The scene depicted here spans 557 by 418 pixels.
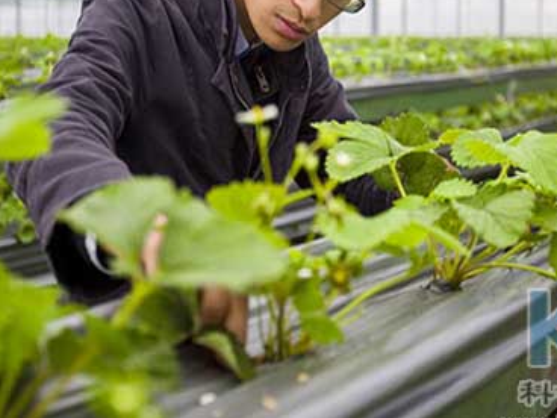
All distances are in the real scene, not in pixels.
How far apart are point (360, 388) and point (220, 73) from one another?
2.54ft

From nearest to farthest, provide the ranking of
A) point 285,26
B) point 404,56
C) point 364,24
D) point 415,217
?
point 415,217, point 285,26, point 404,56, point 364,24

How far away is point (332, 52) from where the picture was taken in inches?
216

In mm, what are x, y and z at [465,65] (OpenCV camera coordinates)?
(1315, -1007, 5995)

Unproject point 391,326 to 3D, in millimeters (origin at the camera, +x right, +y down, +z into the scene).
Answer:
(119, 123, 908)

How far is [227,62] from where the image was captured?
54.1 inches

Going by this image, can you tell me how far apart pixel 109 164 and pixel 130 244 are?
0.35 metres

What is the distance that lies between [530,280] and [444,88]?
3.85 m

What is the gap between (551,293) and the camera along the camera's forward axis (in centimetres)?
103

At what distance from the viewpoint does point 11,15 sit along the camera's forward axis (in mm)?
23914

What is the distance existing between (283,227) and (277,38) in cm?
217

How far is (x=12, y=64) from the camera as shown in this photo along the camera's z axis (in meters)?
3.48

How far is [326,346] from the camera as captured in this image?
2.74 feet

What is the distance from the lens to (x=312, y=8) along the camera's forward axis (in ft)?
3.95

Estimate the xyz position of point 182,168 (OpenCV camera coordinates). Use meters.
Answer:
(-0.16, -0.07, 1.41)

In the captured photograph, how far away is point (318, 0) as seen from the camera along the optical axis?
3.93 ft

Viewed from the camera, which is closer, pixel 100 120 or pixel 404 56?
pixel 100 120

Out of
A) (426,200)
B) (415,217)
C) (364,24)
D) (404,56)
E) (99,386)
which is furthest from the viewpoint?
(364,24)

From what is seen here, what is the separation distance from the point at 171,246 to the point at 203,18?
89cm

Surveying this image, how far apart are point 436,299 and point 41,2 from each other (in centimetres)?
2416

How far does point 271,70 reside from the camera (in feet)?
4.72

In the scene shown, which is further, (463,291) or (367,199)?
(367,199)

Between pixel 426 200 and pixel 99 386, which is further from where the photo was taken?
pixel 426 200
